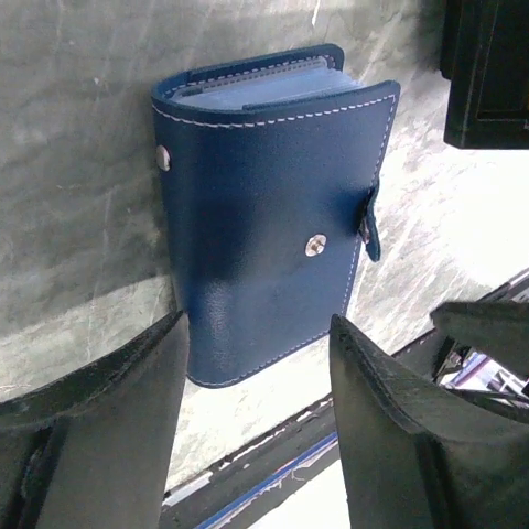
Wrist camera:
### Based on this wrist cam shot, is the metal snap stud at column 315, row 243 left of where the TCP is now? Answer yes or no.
no

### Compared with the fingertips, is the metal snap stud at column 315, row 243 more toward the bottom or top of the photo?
top

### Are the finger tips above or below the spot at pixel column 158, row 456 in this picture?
above

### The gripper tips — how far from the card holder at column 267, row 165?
50 millimetres

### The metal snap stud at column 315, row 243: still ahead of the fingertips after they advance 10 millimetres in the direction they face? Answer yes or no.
yes

